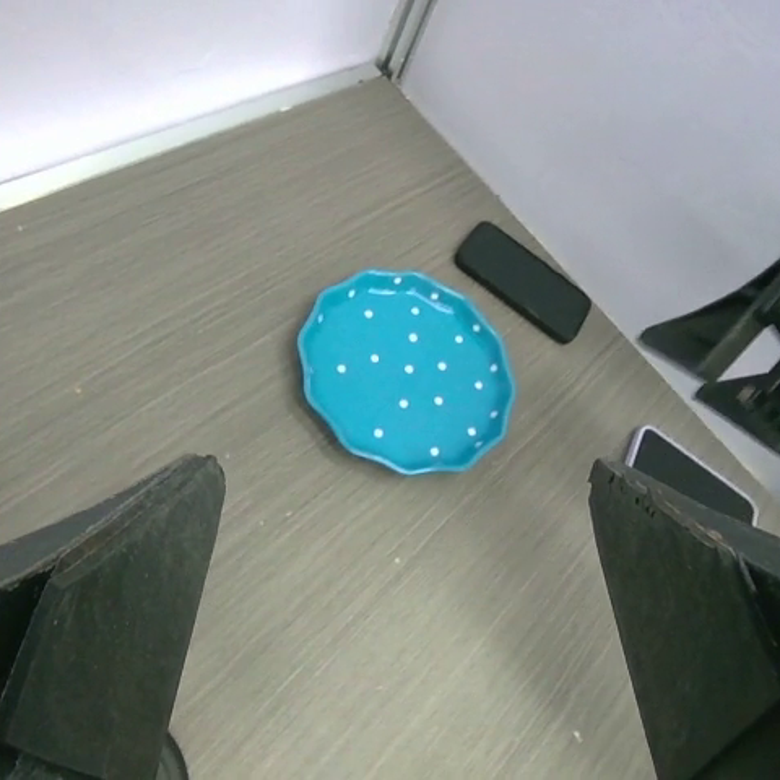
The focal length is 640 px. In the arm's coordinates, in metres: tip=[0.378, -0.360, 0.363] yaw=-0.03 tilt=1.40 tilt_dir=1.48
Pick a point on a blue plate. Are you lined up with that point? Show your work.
Blue plate: pixel (405, 364)
Where the gripper would land if lowered straight down: (232, 654)
Gap right in the image ≈ 0.115 m
Gap up in the image ≈ 0.243 m
Image right, in the arm's axes = (cos(yaw), sin(yaw)) = (cos(-0.03), sin(-0.03)) = (1.000, -0.030)
Image up, in the arm's axes = (-sin(yaw), cos(yaw)) = (0.030, 1.000)
Move = gap right × image right + gap up × image up = 0.115 × (1.000, -0.030) + 0.243 × (0.030, 1.000) = (0.122, 0.240) m
New position = tip + move = (0.378, -0.360) + (0.122, 0.240) = (0.500, -0.120) m
Distance to move = √(0.122² + 0.240²) = 0.269 m
Lined up (within 0.02 m)? 0.269 ≥ 0.02, so no
